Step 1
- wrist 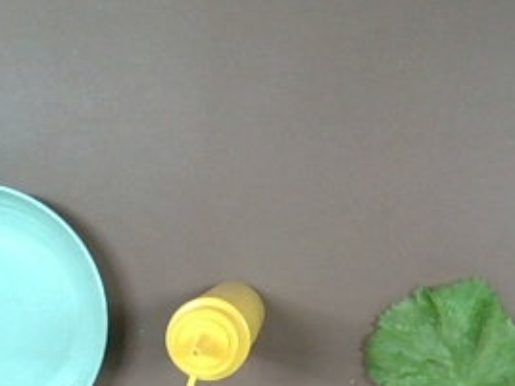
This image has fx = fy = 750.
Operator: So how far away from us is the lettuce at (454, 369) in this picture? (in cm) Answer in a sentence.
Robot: I'd estimate 53.0 cm.
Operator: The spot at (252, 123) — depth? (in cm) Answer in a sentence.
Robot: I'd say 55.7 cm.
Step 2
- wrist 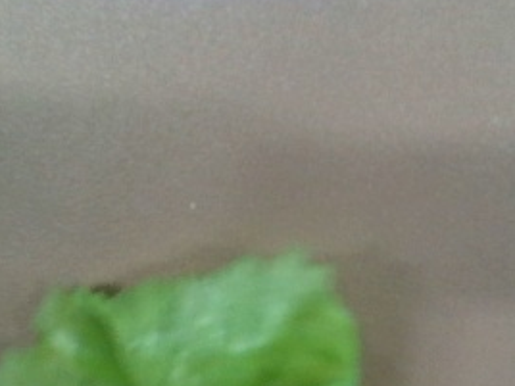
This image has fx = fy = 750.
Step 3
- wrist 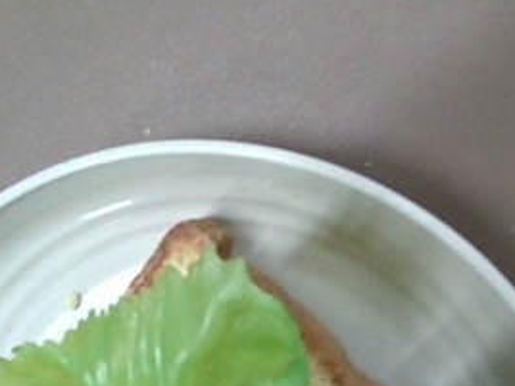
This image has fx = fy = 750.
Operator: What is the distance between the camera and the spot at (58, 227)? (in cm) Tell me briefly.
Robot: About 19.3 cm.
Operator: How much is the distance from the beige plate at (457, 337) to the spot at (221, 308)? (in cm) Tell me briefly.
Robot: roughly 6.7 cm
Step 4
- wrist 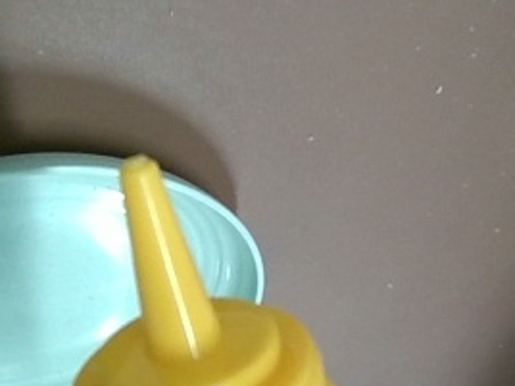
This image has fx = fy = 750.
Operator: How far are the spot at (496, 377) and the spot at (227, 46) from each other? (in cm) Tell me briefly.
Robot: 45.1 cm or so.
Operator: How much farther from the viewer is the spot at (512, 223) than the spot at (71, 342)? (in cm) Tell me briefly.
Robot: Just about 7.2 cm.
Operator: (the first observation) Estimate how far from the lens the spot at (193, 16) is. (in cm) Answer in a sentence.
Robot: It's roughly 56.3 cm from the lens.
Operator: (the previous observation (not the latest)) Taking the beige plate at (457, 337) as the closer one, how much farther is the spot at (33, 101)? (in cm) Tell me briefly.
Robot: Around 3.6 cm deeper.
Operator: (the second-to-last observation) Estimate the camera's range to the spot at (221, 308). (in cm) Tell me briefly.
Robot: Close to 14.9 cm.
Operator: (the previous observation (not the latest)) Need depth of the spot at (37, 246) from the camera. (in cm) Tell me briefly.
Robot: Roughly 19.5 cm from the viewpoint.
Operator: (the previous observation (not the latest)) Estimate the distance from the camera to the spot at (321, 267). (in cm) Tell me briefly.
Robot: Around 18.8 cm.
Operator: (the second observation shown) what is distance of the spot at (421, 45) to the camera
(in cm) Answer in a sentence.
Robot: It's roughly 13.5 cm from the lens.
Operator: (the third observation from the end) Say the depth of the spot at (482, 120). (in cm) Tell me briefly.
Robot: Estimated at 13.6 cm.
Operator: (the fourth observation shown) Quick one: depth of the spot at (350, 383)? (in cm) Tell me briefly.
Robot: About 52.4 cm from the camera.
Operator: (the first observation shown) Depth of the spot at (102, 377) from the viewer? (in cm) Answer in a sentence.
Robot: I'd estimate 56.3 cm.
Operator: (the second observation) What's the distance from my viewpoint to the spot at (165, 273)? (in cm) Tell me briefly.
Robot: 15.0 cm.
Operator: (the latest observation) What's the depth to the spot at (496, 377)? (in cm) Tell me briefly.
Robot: Approximately 61.7 cm.
